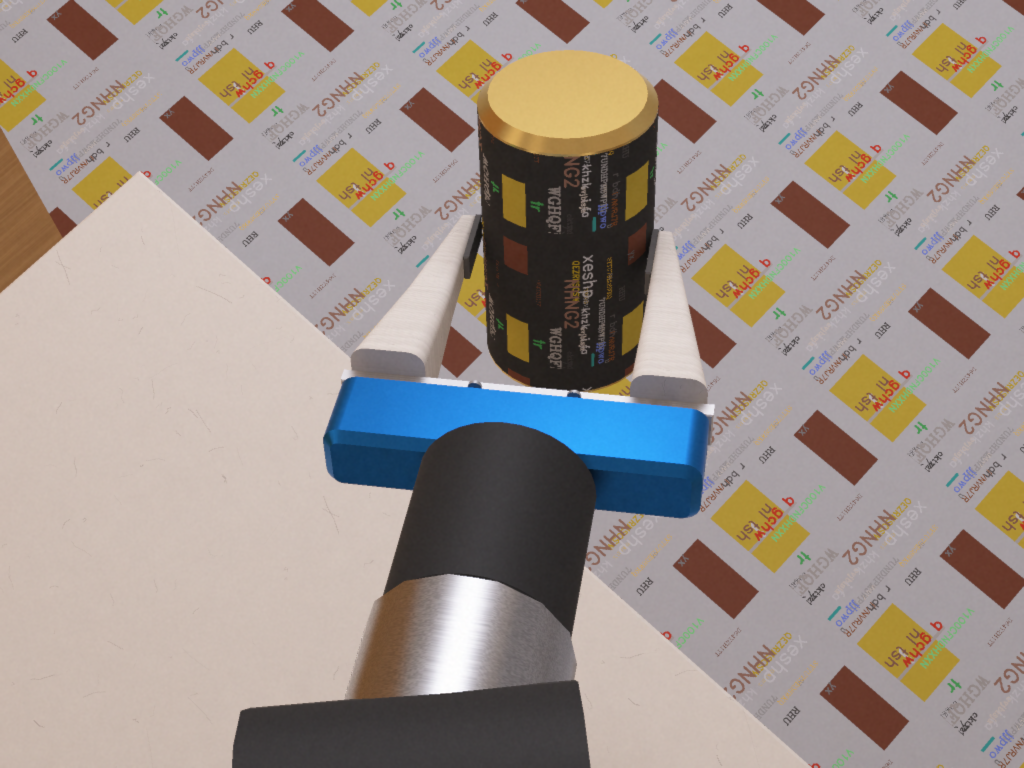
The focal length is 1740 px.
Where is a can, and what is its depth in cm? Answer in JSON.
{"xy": [566, 216], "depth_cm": 62.6}
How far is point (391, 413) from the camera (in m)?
0.58
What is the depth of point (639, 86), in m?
0.63
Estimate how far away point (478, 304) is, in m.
1.75
